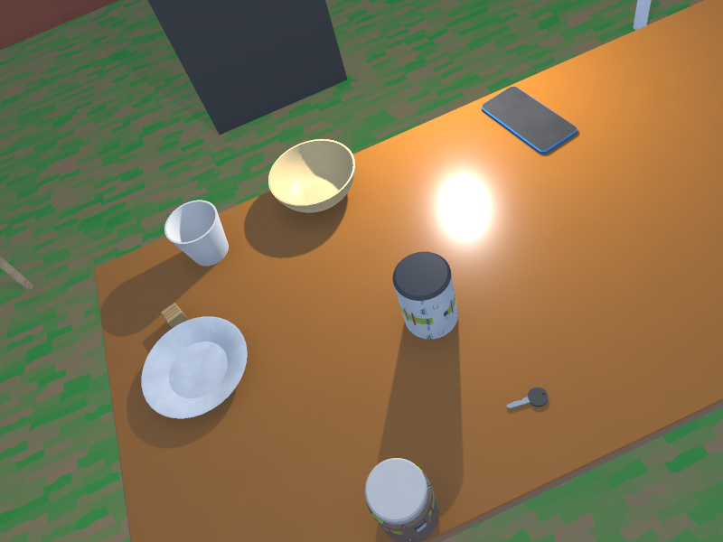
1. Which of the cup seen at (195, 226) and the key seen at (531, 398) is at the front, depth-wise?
The key
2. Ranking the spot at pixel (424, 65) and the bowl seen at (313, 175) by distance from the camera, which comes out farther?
The spot at pixel (424, 65)
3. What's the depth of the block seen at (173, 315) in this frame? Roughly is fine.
Roughly 921 millimetres
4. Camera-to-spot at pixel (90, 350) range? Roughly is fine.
Roughly 2065 millimetres
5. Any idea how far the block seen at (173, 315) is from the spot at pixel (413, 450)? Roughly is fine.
Roughly 414 millimetres
